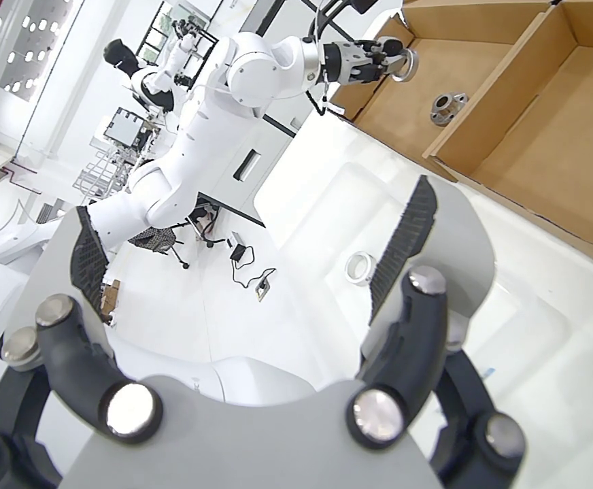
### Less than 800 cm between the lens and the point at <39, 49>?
Yes

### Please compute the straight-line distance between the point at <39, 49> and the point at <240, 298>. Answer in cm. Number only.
468.0

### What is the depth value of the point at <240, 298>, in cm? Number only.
225.9

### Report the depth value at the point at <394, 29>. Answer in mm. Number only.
592

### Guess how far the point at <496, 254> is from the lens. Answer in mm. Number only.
374

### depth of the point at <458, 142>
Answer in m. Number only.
0.392

